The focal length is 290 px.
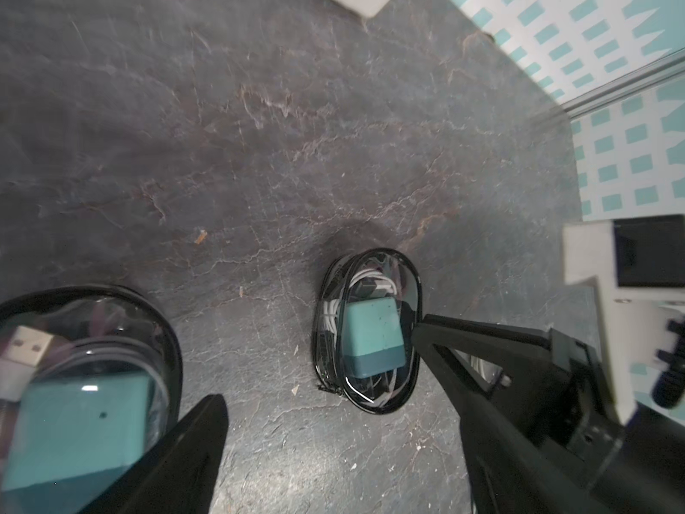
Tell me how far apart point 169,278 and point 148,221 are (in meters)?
0.032

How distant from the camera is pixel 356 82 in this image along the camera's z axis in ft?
0.852

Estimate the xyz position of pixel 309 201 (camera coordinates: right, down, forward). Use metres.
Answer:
(-0.025, -0.040, 0.218)

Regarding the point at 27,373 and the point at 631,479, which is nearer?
the point at 27,373

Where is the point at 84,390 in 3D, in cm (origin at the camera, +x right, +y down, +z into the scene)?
(-10.1, 4.9, 11.3)

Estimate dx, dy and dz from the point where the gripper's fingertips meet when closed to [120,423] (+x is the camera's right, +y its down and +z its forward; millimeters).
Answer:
(-89, 15, 21)

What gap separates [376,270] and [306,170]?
0.089 metres

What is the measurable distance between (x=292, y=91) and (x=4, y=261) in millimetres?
189

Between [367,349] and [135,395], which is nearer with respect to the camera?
[135,395]

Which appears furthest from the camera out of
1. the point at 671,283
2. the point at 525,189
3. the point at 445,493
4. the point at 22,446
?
the point at 525,189

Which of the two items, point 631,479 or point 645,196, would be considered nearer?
point 631,479

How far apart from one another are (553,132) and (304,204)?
0.584 meters

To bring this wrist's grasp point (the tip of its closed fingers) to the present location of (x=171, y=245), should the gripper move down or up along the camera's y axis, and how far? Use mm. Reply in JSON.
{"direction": "up", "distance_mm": 54}

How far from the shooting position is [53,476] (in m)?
0.106

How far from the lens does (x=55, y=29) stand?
0.464ft

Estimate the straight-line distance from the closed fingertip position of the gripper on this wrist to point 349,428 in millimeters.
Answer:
142

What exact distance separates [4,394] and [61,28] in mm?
162

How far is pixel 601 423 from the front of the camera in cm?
13.4

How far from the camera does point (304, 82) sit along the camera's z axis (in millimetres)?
226

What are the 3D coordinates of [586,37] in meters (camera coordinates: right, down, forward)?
(0.418, -0.354, 0.486)

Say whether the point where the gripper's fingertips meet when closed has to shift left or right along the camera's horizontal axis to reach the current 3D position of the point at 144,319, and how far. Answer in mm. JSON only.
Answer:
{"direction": "left", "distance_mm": 84}

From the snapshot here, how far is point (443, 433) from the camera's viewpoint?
0.914ft

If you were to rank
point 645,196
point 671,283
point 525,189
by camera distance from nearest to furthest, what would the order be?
point 671,283
point 525,189
point 645,196

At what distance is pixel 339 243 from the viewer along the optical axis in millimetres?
231

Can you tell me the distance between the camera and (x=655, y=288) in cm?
13.0

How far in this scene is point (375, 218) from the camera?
257 millimetres

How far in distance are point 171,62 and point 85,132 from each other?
0.211 ft
